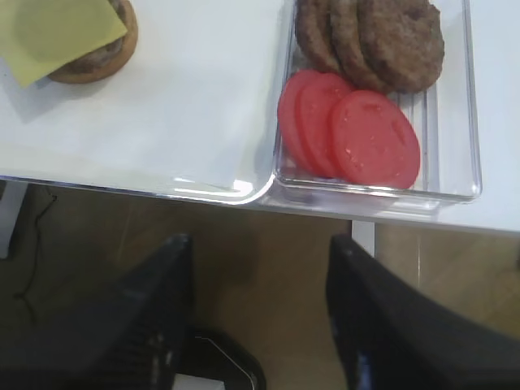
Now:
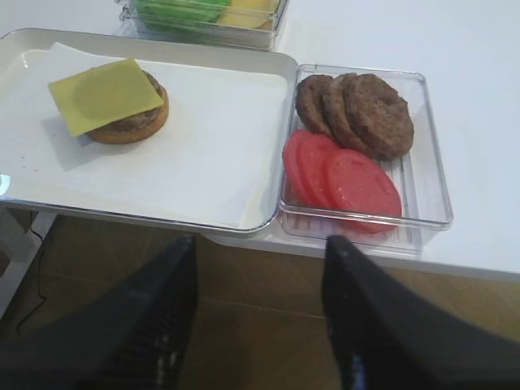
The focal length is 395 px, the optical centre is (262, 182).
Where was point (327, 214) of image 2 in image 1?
[330, 187]
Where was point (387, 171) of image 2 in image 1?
[407, 109]
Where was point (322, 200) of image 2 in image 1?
[325, 166]
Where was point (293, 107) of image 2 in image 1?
[292, 31]
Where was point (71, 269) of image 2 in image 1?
hidden
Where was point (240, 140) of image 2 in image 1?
[229, 71]
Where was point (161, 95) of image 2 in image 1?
[124, 17]
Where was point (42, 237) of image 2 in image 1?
hidden
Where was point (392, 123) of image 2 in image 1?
[418, 46]
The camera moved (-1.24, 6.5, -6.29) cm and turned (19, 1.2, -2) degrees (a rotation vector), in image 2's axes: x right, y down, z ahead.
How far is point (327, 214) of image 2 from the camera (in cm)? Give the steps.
Same point in image 1: (330, 187)
Lens distortion: small
Without the rotation = (330, 187) rotated by (-19, -1.2, 2) degrees = (323, 326)
Shift in y = 326 - 214 = 112 px
Pixels from centre = 326 - 182 = 144 px
Depth = (focal length * move down - pixels from centre * move ahead) / shift = (395 * 6.5 - 144 * (-6.29)) / 112 = (2567.5 - (-905.76)) / 112 = 3473.26 / 112 = 31.0 cm
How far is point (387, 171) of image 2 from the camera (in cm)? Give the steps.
Same point in image 1: (407, 109)
Lens distortion: small
Without the rotation = (407, 109) rotated by (-19, -1.2, 2) degrees = (397, 246)
Shift in y = 246 - 171 = 75 px
Pixels from centre = 246 - 182 = 64 px
Depth = (focal length * move down - pixels from centre * move ahead) / shift = (395 * 6.5 - 64 * (-6.29)) / 75 = (2567.5 - (-402.56)) / 75 = 2970.06 / 75 = 39.6 cm
